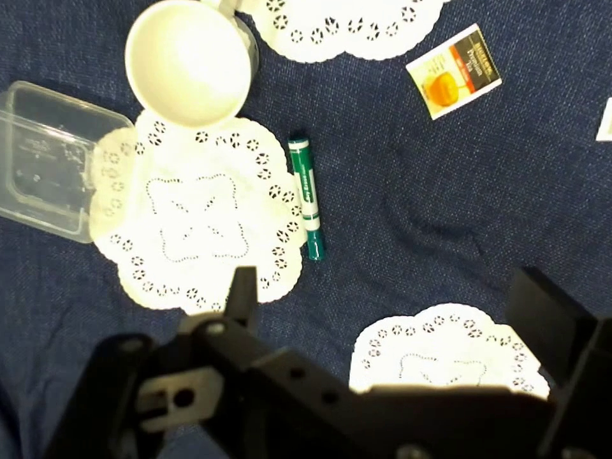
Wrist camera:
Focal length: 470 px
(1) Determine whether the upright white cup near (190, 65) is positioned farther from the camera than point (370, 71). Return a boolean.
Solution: False
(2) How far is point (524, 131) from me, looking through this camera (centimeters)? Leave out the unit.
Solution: 43.0
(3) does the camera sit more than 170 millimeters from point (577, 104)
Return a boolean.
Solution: True
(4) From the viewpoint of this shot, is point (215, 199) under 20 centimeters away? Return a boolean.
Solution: False
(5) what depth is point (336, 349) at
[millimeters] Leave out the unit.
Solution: 561
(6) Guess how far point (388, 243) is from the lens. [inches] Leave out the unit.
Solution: 19.5
